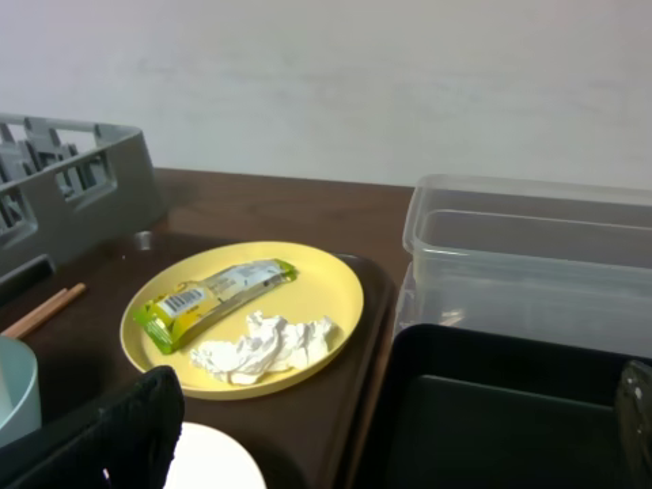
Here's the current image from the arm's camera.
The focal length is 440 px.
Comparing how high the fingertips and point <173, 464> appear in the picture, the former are higher.
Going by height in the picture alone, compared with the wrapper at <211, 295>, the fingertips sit lower.
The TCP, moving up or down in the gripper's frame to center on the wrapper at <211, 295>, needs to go 11.2cm down.
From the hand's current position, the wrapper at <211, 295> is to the left.
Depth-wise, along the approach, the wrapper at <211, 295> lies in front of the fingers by 22.8cm.
